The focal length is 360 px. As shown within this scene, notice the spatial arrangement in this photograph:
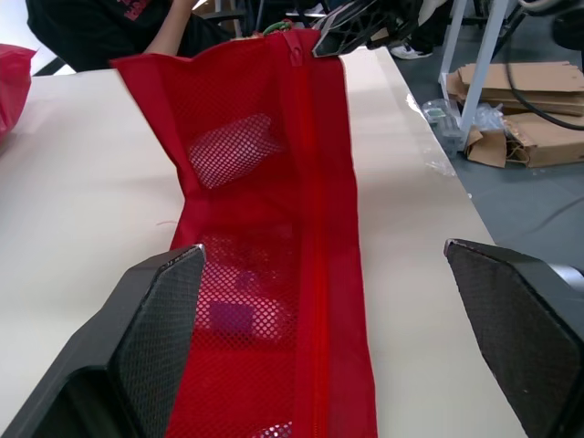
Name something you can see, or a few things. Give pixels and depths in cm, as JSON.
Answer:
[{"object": "zip", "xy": [318, 227], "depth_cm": 32.1}]

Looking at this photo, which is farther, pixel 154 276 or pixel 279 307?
pixel 279 307

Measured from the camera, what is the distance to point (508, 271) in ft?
0.239

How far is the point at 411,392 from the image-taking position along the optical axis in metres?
0.234

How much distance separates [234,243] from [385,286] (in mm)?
135

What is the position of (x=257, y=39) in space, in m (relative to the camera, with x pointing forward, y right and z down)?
(0.253, -0.027, -0.129)

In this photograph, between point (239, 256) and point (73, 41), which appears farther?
point (73, 41)

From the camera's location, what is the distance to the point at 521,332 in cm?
6.9

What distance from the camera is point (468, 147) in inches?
56.61

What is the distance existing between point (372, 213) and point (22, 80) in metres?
0.505

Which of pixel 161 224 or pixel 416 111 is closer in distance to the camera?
pixel 161 224

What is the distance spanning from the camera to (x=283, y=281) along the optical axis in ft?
0.952

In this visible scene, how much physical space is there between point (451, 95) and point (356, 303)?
1.508 m

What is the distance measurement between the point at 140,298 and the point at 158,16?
1066 millimetres

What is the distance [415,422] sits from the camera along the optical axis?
222 millimetres

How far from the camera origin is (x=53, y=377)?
0.055 m

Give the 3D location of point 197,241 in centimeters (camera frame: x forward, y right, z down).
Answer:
(32.3, -8.9, 1.9)

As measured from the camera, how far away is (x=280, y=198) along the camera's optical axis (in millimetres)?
339
